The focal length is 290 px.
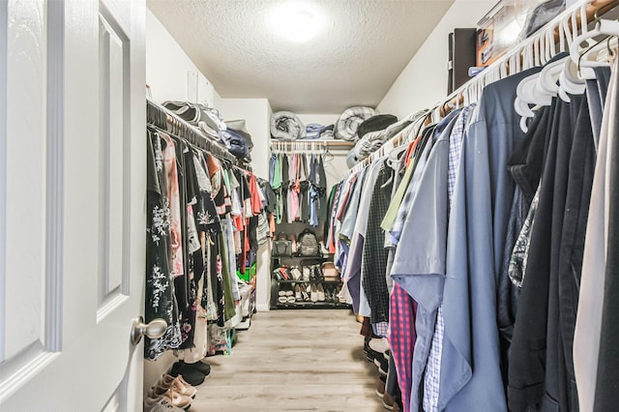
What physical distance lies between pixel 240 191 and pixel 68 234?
1873mm

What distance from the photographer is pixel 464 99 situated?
36.5 inches

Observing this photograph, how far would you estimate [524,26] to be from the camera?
31.4 inches

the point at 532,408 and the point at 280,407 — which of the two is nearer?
the point at 532,408

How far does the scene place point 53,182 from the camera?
1.28 ft

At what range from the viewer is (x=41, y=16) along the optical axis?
37cm

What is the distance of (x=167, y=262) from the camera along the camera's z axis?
99cm

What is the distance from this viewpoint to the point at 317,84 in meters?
2.85

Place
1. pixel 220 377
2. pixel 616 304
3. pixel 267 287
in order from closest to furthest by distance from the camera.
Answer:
pixel 616 304 < pixel 220 377 < pixel 267 287

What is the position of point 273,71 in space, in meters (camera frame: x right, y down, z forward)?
(-0.33, -1.23, 2.60)

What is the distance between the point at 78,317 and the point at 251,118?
9.98 feet

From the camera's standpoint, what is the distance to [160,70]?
1.90m

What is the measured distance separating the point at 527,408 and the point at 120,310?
0.82m

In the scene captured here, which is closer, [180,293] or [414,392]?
[414,392]

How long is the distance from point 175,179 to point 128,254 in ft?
1.92

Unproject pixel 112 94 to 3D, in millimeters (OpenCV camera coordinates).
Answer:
(-381, -216, 554)

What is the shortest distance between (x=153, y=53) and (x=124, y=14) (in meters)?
1.46

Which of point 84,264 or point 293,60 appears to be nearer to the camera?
point 84,264

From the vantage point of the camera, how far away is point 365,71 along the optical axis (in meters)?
2.58

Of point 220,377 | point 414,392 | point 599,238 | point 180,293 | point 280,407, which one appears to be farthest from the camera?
point 220,377

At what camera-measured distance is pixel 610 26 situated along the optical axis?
0.39 metres

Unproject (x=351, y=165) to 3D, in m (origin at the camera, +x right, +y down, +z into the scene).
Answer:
(0.45, -0.43, 3.07)

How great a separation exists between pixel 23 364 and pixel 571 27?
1.09 metres
